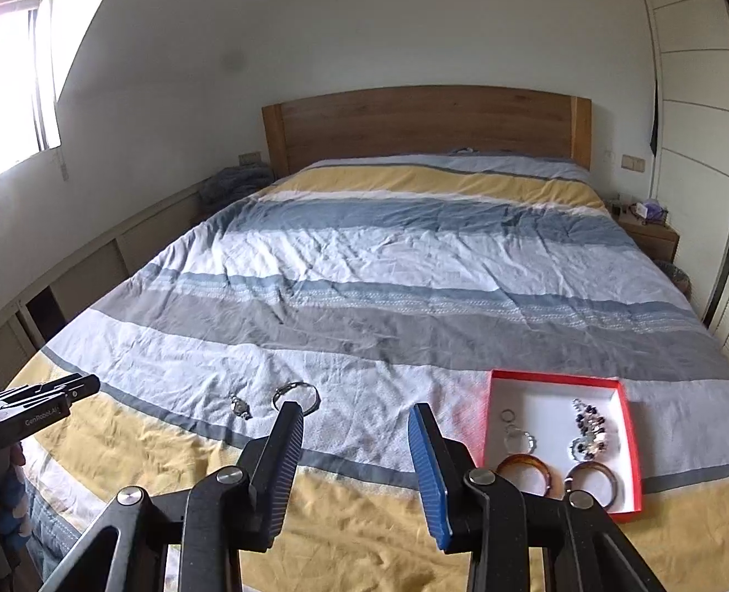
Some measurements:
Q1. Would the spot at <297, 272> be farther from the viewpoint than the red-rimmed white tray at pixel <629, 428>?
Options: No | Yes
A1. Yes

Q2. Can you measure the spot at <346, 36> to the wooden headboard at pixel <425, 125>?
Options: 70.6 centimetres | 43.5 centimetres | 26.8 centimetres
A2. 70.6 centimetres

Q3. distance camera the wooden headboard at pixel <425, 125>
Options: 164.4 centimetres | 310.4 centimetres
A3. 164.4 centimetres

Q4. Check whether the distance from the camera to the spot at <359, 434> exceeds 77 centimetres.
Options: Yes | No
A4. No

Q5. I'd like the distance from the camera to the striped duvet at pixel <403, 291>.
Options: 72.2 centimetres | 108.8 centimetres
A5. 72.2 centimetres

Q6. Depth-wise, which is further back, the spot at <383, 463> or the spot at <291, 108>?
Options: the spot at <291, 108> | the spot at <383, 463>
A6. the spot at <291, 108>

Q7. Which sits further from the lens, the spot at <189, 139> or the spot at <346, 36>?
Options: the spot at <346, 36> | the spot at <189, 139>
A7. the spot at <189, 139>

